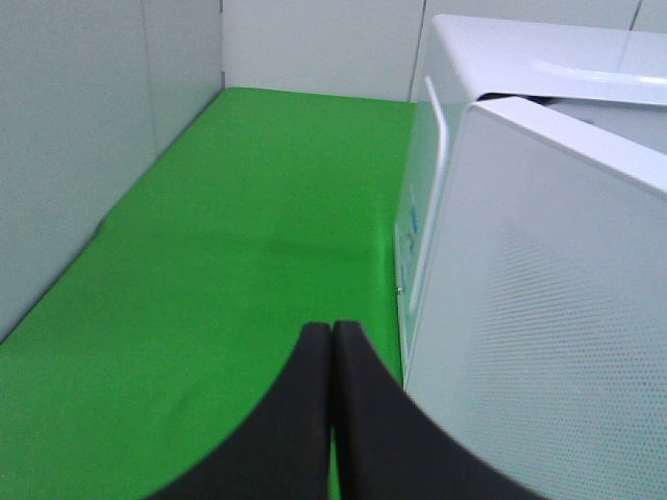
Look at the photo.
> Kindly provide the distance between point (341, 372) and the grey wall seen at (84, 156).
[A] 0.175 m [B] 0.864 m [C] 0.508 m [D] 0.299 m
[C]
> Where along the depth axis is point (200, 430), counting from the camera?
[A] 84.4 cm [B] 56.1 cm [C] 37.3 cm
[C]
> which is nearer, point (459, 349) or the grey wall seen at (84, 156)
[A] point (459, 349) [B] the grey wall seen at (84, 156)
[A]
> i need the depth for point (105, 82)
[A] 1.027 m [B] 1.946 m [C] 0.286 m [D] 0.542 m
[D]
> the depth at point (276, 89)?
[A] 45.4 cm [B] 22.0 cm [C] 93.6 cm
[C]
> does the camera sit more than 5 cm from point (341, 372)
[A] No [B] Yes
[B]
